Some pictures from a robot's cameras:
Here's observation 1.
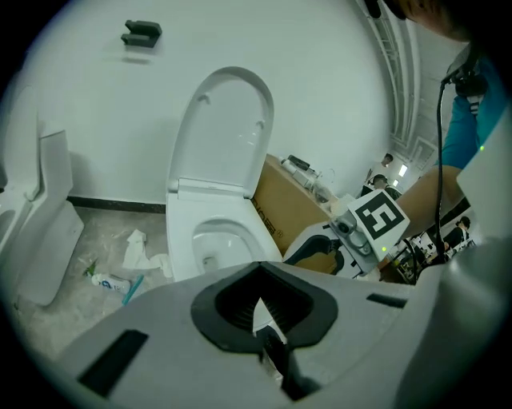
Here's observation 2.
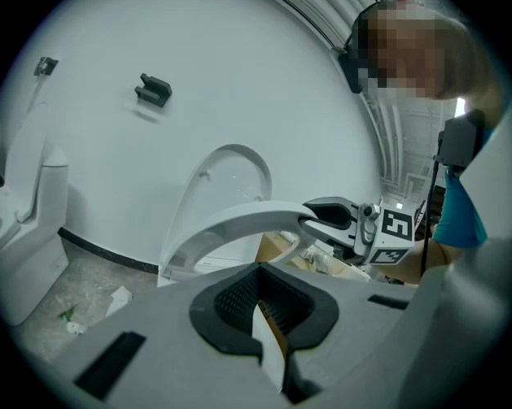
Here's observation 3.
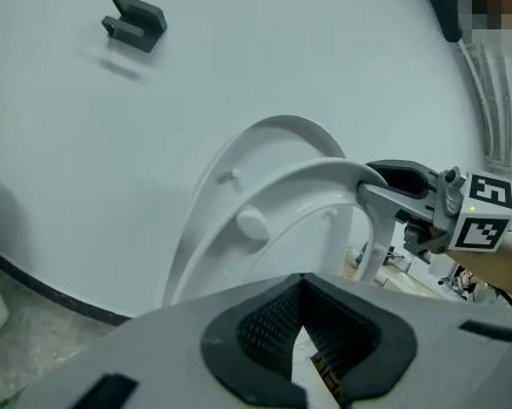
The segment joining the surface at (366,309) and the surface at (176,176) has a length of 55.8 cm.
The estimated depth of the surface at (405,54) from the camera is 52.8 cm.
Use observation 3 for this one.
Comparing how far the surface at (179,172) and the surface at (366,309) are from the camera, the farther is the surface at (179,172).
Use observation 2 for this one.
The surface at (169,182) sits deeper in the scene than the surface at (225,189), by 8.5 cm.
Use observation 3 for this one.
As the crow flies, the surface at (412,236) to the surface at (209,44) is 68.3 cm.
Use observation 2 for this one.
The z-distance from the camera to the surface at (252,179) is 54.0 cm.
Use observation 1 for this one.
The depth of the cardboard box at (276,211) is 52.1 cm.
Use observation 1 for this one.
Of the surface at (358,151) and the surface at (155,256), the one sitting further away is the surface at (358,151).
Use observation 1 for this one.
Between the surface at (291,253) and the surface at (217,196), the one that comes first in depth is the surface at (291,253).
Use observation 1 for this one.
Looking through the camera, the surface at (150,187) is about 64.4 cm away.
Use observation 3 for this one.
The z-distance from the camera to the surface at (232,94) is 48.4 cm.
